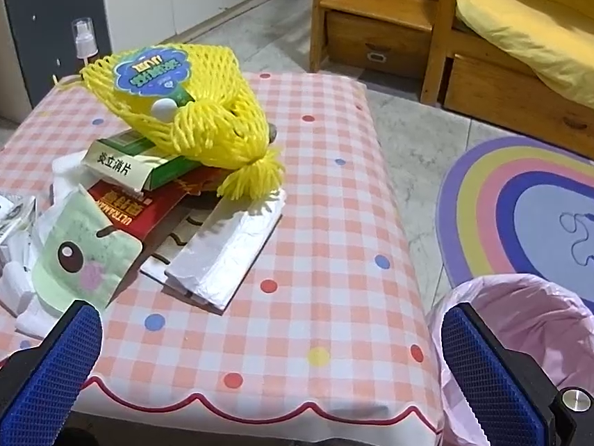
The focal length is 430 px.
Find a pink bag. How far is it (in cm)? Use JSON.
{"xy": [535, 343], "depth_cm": 50.4}
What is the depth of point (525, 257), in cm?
87.6
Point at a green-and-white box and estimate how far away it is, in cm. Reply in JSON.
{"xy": [143, 162], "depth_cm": 32.4}
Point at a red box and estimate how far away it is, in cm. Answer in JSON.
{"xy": [139, 207], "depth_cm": 33.5}
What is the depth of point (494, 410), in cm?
7.6
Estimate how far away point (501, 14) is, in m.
1.14
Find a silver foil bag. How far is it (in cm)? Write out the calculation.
Pixel: (230, 249)
Opposite edges: (203, 222), (258, 256)
Apparent size = √((258 − 203)² + (256 − 222)²) = 65 px
Physical size ≈ 5.3 cm
Depth = focal length × physical size ÷ apparent size = 430 × 5.3 ÷ 65 = 35.1 cm
